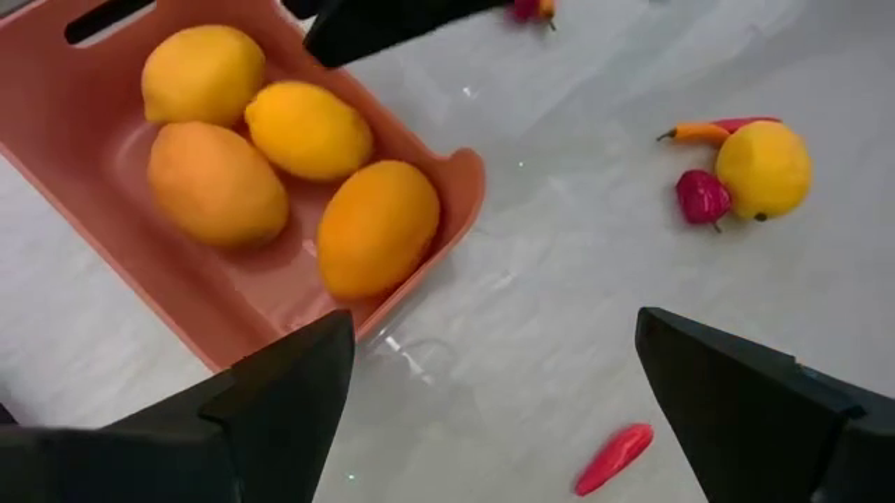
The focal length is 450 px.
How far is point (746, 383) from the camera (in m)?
0.07
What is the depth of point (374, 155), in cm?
26.2
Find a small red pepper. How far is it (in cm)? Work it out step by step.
Location: (704, 196)
Endpoints: (691, 222), (713, 175)
Apparent size = √((713 - 691)² + (222 - 175)²) = 52 px
True size ≈ 3.3 cm
Distance from the camera = focal length · true size / apparent size = 450 · 3.3 / 52 = 28.6 cm
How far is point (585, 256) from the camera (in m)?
0.29
